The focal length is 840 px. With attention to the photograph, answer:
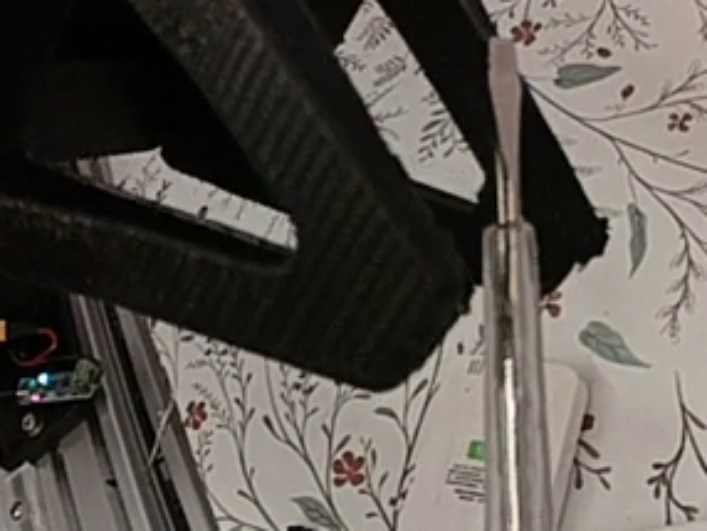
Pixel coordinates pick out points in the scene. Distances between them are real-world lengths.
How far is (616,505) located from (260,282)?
234 millimetres

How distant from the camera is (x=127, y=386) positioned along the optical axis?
426 millimetres

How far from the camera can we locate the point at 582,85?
385 mm

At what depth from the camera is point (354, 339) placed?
0.253 ft

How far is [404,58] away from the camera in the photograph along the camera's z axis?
0.46 metres

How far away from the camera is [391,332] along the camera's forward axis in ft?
0.25

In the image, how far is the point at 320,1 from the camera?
131 mm

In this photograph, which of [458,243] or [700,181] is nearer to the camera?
[458,243]

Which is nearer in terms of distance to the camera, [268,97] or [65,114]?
[268,97]

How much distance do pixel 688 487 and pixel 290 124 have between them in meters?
0.24

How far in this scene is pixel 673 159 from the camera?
338mm

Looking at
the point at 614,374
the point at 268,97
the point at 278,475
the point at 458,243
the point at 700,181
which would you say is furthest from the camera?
the point at 278,475

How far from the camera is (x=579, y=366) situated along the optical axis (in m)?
0.31

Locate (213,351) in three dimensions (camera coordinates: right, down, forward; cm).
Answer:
(-6.8, 4.1, 40.7)

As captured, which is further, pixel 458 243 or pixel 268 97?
pixel 458 243

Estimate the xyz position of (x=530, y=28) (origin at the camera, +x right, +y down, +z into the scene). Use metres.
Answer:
(0.089, -0.124, 0.422)

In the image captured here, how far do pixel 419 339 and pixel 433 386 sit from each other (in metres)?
0.27

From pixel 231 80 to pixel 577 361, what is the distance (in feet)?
0.86

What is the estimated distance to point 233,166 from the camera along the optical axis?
0.460 feet

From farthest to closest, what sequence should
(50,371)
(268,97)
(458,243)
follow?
1. (50,371)
2. (458,243)
3. (268,97)

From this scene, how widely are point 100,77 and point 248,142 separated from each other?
0.06 m

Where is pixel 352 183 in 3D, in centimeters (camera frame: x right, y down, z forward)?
(0.0, -0.7, 7.2)

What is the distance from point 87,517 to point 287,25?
373 millimetres
